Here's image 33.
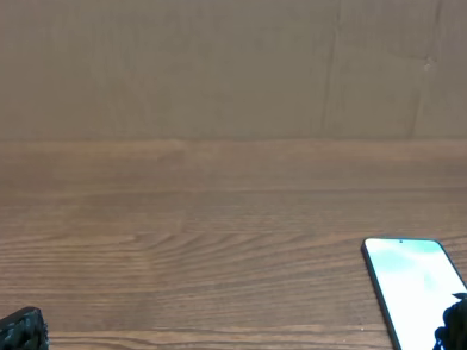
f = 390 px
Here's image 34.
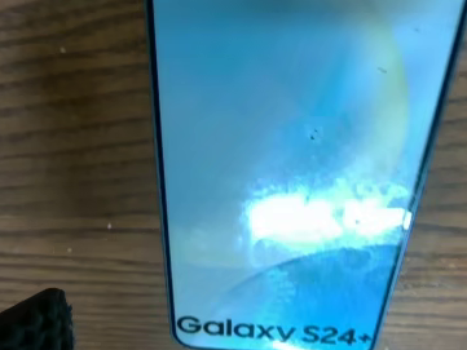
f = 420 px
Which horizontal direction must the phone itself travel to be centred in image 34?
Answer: left
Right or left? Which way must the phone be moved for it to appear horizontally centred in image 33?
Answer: left
